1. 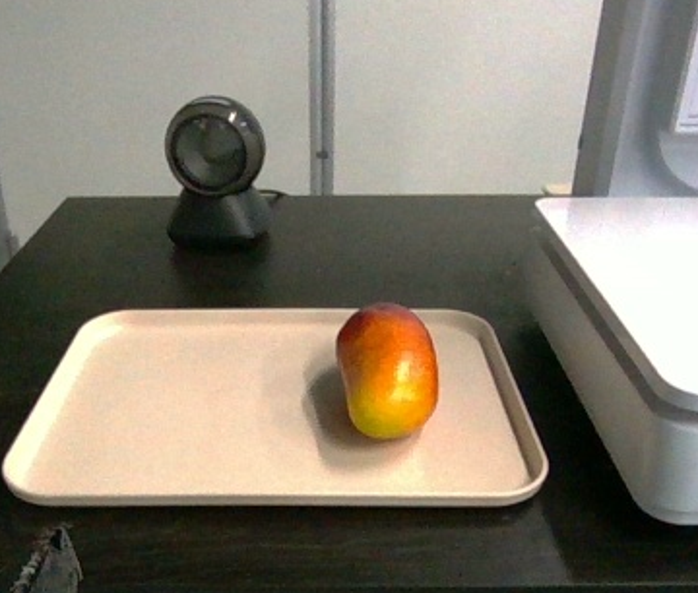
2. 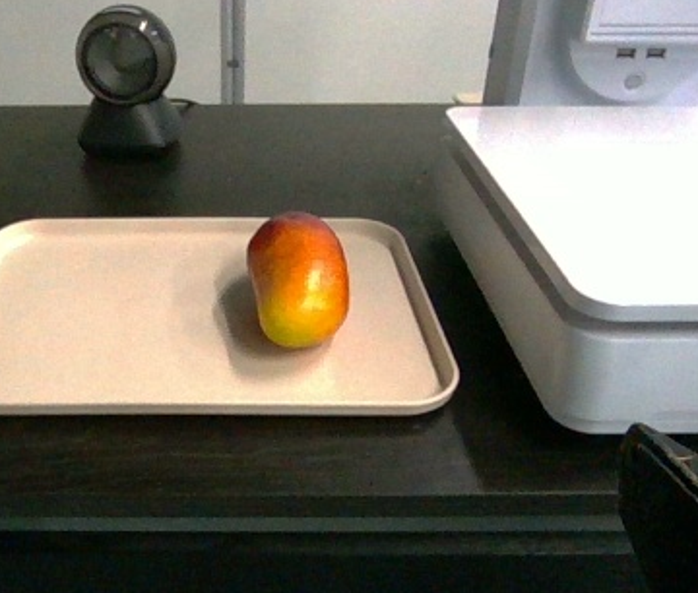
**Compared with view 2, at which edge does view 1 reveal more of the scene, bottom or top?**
Top.

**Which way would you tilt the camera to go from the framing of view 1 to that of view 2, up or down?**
Down.

